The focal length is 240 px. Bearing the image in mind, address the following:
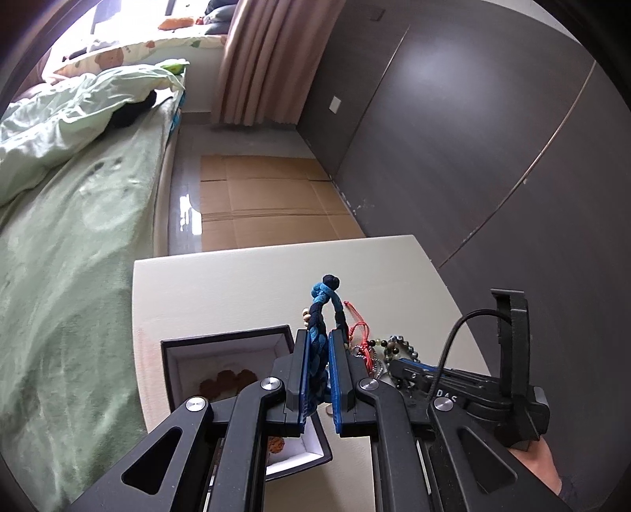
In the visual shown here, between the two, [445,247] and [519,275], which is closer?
[519,275]

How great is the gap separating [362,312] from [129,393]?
27.2 centimetres

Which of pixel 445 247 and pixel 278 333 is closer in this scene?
pixel 278 333

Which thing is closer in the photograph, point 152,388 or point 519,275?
point 152,388

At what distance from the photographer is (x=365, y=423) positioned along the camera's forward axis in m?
0.07

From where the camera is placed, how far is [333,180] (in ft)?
4.00

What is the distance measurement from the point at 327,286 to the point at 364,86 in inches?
45.46

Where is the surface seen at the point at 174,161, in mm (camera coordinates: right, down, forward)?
(-724, -568, 976)

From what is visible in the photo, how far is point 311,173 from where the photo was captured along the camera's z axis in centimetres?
122.4

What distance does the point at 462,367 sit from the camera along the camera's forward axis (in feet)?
0.92

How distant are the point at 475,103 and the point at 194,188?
1.11 meters

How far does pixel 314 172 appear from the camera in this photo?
1.24 m

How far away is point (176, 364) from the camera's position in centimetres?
16.6

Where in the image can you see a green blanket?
(79, 236)

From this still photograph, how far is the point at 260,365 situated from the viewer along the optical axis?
0.21 m

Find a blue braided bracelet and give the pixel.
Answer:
(321, 293)

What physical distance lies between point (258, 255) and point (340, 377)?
0.23 metres

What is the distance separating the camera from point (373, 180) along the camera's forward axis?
0.96 m

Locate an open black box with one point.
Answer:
(221, 338)

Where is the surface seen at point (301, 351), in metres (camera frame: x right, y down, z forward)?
(-0.007, 0.034, 0.102)
